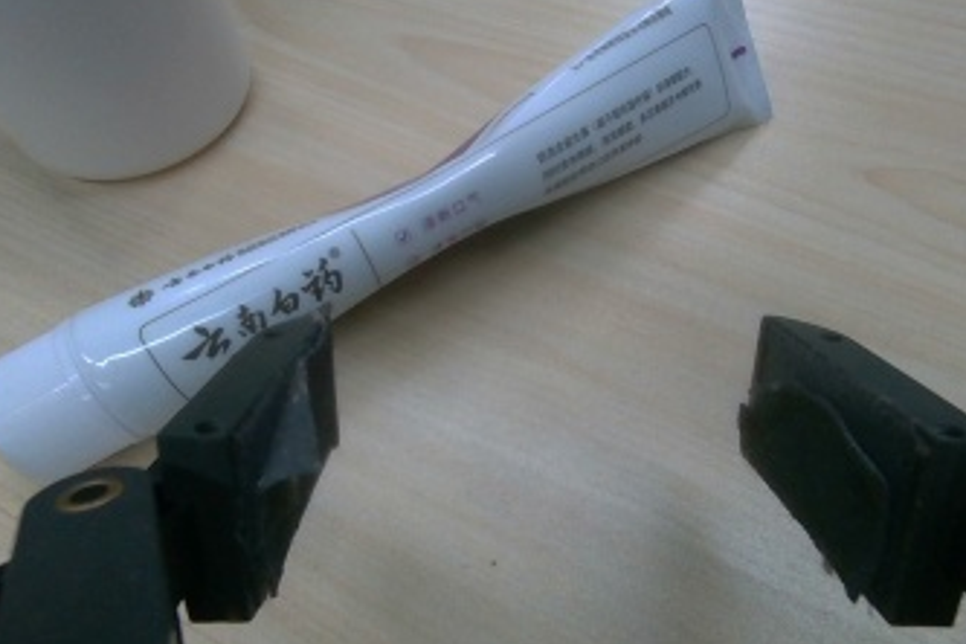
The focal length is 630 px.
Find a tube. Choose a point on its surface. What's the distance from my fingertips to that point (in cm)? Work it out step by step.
Where the fingertips would meet: pixel (533, 347), depth ≈ 11.2 cm
Tube: pixel (378, 248), depth ≈ 12.9 cm
Forward = object depth − fingertip depth = 12.9 − 11.2 = 1.7 cm
Right of the fingertips ≈ -3.0 cm
Down from the fingertips ≈ -1.9 cm
Straight-line distance = √(forward² + right² + down²) = √(1.7² + (-3.0)² + (-1.9)²) = 3.9 cm
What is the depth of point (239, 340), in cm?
12.3
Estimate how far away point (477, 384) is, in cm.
14.1
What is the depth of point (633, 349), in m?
0.144
